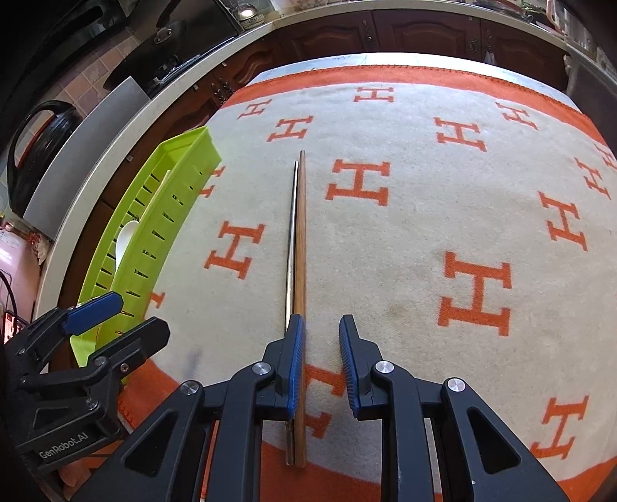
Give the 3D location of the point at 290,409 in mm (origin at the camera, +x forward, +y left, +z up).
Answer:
(65, 9, -46)

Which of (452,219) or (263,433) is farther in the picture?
(452,219)

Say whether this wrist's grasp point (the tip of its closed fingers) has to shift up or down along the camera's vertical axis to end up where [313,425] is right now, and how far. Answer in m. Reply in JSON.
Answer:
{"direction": "down", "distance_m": 0.053}

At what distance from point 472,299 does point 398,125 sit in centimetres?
16.7

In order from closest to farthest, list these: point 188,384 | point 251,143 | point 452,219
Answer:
point 188,384 → point 452,219 → point 251,143

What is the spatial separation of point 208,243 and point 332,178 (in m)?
0.119

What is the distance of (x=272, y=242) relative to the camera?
0.169 metres

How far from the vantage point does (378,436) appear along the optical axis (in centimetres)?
9.9

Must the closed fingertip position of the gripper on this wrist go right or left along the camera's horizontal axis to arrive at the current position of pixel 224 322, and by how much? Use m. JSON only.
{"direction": "left", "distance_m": 0.068}

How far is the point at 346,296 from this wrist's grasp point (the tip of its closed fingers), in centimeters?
2.5

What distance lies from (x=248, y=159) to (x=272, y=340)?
0.610 ft

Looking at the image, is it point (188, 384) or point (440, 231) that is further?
point (440, 231)

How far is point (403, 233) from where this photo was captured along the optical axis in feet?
0.468

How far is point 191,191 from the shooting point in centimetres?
21.7

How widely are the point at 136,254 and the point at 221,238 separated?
87 mm

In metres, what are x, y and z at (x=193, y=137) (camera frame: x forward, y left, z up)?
(0.226, 0.152, 0.154)

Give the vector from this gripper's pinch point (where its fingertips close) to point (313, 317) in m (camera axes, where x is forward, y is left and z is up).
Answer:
(0.009, 0.004, 0.005)

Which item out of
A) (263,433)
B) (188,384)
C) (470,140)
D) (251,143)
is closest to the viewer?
(188,384)

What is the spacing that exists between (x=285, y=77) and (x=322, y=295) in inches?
15.37

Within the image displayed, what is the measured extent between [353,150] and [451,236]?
0.111 meters

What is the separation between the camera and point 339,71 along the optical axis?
0.275 meters

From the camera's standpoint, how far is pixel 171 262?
198 mm

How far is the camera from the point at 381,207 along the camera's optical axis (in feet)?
0.508

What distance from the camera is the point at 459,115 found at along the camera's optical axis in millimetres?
173

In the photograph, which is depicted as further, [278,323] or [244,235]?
[244,235]

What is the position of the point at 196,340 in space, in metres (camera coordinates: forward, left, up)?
(0.155, 0.093, -0.057)

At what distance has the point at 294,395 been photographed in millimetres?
71
